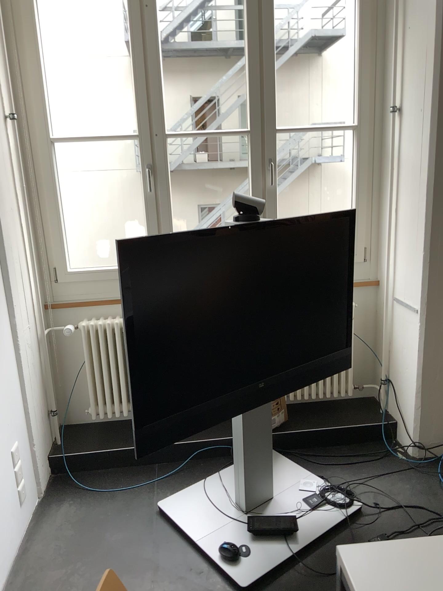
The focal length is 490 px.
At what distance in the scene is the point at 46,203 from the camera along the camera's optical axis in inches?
107

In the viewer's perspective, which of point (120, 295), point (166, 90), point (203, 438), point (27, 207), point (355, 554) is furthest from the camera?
point (203, 438)

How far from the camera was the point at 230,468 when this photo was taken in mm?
2658

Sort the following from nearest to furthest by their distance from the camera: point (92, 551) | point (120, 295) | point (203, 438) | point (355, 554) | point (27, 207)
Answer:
point (355, 554), point (120, 295), point (92, 551), point (27, 207), point (203, 438)

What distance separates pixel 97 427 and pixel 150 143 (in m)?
1.67

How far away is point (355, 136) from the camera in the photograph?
2902 mm

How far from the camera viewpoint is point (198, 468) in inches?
106

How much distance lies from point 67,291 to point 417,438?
215 centimetres

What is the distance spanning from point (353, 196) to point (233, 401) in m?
1.55

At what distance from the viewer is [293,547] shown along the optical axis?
209 cm

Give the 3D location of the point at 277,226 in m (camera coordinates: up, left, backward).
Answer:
(0.27, -0.25, -2.15)

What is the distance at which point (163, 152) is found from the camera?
2752 mm

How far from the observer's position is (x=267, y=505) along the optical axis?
2.36 metres

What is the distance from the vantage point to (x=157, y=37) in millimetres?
2600

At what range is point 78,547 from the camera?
2.19 m

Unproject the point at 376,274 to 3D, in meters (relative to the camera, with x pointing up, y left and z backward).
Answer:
(0.09, -0.95, -3.01)

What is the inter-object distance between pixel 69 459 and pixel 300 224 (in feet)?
6.07

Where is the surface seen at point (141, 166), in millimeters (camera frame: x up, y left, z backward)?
(684, 444, -2736)

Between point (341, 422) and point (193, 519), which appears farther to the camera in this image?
point (341, 422)

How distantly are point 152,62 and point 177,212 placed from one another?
81 cm

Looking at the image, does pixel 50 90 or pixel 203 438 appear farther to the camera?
pixel 203 438

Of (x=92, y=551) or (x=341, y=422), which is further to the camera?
(x=341, y=422)

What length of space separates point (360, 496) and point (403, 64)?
214 centimetres
